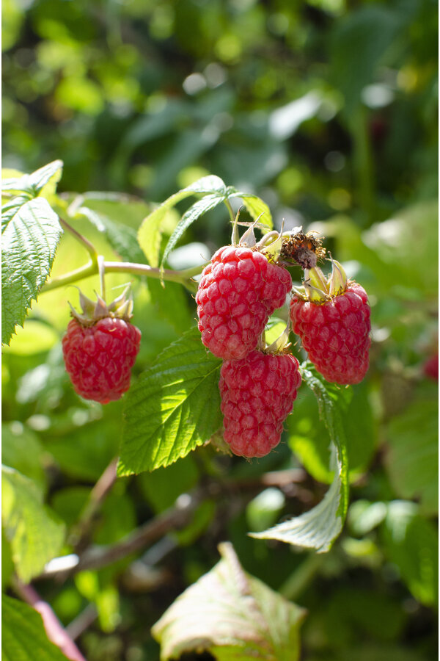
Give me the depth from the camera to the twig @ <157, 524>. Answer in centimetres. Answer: approx. 33.6 cm
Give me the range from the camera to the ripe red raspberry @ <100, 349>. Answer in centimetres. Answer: approx. 21.1 cm
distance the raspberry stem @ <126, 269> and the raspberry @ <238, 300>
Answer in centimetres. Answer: approx. 4.5 cm
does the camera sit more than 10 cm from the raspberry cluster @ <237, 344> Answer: yes
